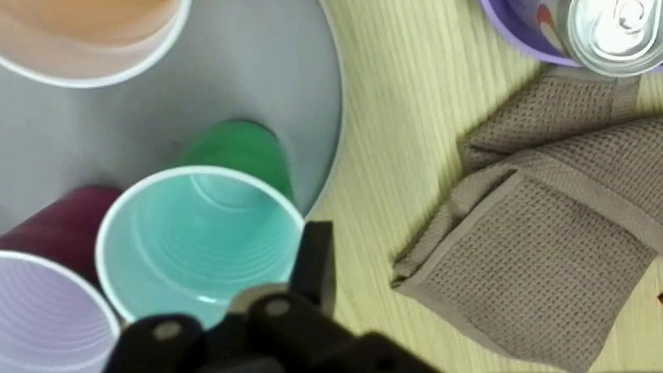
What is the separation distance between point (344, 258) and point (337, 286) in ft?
0.072

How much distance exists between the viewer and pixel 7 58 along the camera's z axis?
23.8 centimetres

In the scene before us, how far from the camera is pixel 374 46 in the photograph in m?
0.363

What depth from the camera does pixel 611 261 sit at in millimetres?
395

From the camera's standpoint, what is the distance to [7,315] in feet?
1.054

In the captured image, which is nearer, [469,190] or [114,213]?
[114,213]

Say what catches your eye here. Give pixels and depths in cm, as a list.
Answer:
- cloth (560, 255): 39.1 cm

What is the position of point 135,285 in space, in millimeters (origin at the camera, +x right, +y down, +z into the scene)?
(-86, 44, 287)

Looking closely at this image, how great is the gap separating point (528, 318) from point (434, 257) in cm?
7.5

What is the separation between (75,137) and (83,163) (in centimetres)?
1.7

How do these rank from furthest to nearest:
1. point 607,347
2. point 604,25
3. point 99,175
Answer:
point 607,347, point 99,175, point 604,25

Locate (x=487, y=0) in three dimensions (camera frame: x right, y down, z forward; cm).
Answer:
(8.2, -9.8, 32.1)

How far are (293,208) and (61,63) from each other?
0.105 meters

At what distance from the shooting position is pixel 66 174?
391 millimetres

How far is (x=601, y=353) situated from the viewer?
17.76 inches

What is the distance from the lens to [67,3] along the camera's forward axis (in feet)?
0.926

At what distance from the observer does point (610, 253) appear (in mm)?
393

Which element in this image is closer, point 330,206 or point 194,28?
point 194,28
